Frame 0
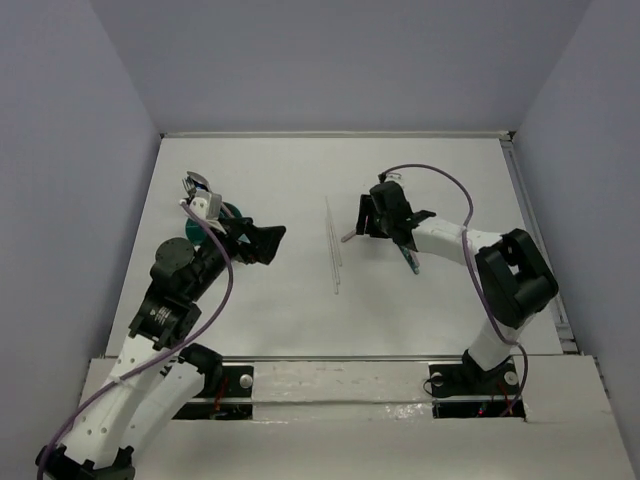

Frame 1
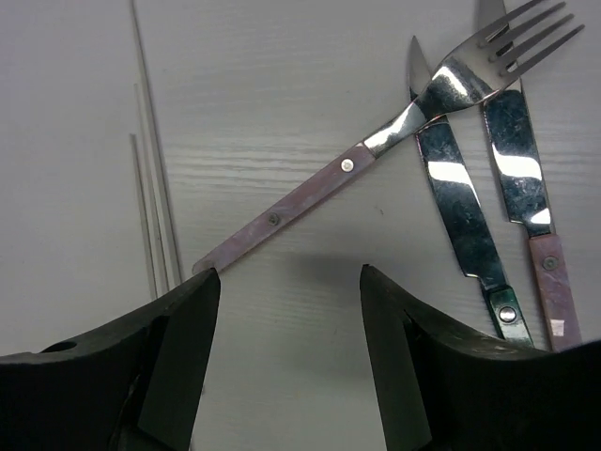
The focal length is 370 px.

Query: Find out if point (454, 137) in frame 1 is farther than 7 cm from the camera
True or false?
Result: True.
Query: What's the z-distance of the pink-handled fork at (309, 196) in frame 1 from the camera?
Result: 19.0 cm.
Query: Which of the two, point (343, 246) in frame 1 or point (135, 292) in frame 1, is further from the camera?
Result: Point (135, 292) in frame 1.
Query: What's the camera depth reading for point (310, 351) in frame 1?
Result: 20.2 cm.
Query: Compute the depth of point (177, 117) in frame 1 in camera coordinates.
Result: 20.4 cm.
